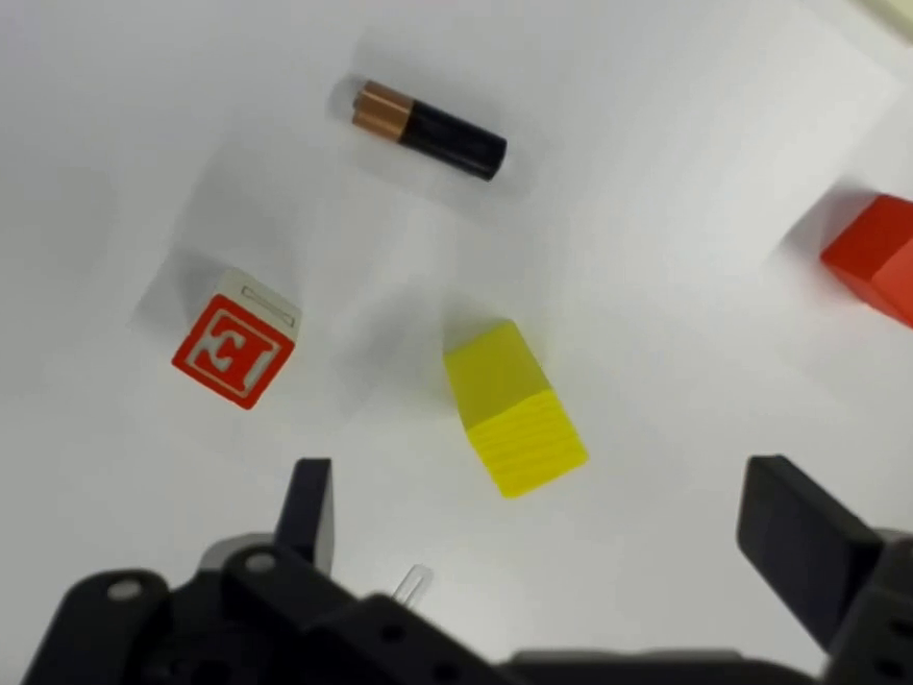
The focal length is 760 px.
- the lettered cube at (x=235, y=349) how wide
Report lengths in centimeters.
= 2.9
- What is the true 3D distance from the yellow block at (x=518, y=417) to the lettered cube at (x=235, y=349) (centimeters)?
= 8.7
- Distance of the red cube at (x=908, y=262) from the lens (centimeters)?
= 23.5
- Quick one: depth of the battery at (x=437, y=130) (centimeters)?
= 22.6
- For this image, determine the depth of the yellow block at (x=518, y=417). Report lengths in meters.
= 0.212
